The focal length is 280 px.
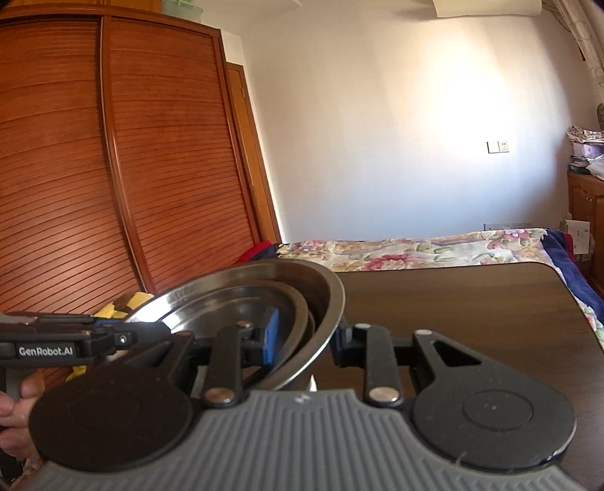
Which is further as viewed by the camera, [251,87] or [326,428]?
[251,87]

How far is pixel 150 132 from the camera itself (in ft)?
3.088

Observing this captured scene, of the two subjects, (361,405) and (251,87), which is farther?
(251,87)

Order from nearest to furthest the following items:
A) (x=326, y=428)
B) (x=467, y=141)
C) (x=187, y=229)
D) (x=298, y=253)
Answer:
(x=326, y=428) < (x=187, y=229) < (x=298, y=253) < (x=467, y=141)

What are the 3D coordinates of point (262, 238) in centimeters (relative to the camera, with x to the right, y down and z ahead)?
(-22.6, -6.2, 153.3)

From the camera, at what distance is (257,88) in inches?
87.60

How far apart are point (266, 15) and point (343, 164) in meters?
1.562

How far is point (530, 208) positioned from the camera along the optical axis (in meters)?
1.512

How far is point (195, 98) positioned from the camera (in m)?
1.131

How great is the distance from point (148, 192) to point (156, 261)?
26.8 cm

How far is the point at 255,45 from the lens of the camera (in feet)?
6.805

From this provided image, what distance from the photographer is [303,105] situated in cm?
209.6

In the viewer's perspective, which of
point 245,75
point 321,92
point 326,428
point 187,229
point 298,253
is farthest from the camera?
point 245,75

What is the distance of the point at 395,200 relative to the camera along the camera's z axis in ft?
6.617

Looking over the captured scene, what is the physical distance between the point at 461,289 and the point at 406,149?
69.80 inches

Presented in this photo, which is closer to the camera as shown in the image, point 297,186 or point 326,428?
point 326,428

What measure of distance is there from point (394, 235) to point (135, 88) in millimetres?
1952

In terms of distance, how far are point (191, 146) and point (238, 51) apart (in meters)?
1.674

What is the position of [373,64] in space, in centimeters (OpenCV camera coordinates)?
(52.6, -138.5, 172.4)

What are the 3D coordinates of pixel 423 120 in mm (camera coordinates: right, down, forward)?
(855, -917, 1720)

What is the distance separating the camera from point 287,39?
6.331 ft

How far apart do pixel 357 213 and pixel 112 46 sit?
199.6 cm

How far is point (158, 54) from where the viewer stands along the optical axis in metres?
0.909
